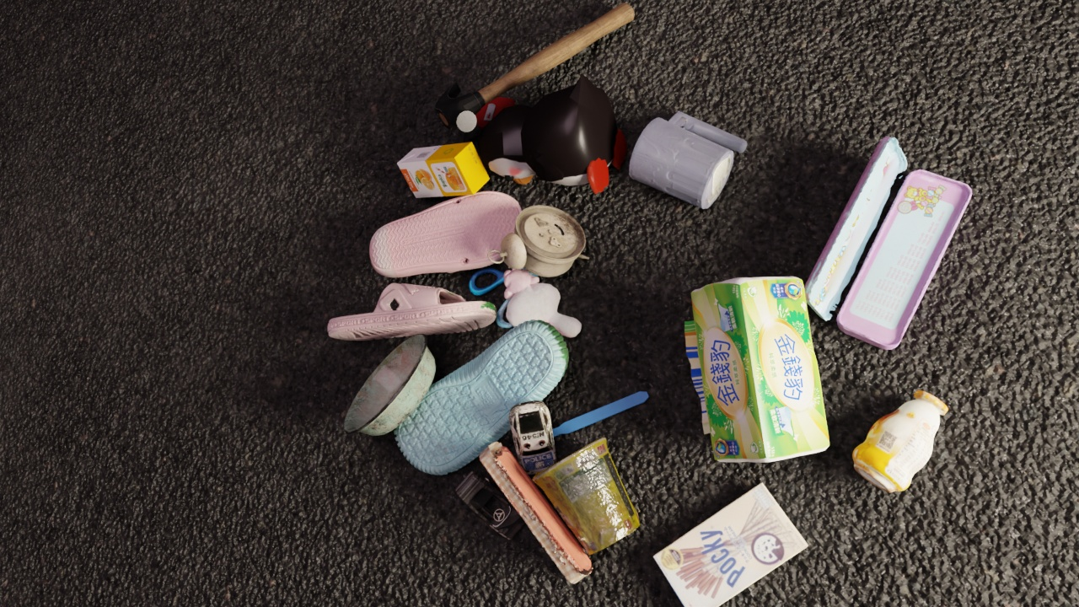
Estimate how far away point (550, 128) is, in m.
0.94
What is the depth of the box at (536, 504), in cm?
89.8
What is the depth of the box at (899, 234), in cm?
87.6
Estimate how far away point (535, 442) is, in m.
0.90
